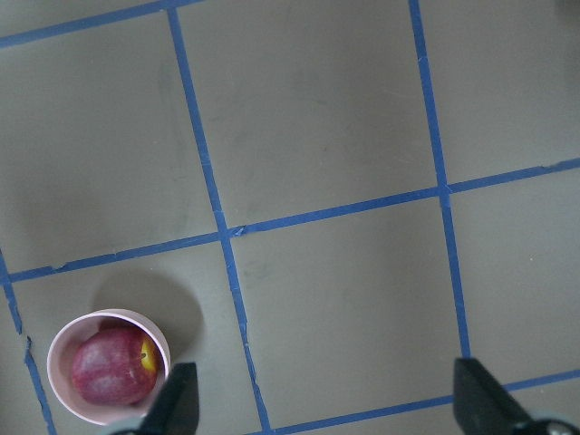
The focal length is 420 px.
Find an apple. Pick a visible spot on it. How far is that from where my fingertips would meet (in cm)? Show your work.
Where the fingertips would meet: pixel (323, 370), depth ≈ 16.0 cm
Apple: pixel (115, 362), depth ≈ 41.2 cm
Ahead = object depth - fingertip depth = 41.2 - 16.0 = 25.2 cm
Right of the fingertips ≈ -18.5 cm
Down from the fingertips ≈ 8.4 cm
Straight-line distance = √(ahead² + right² + down²) = √(25.2² + (-18.5)² + 8.4²) = 32.4 cm
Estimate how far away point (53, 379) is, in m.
0.419
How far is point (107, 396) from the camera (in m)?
0.416
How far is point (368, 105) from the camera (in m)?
0.427
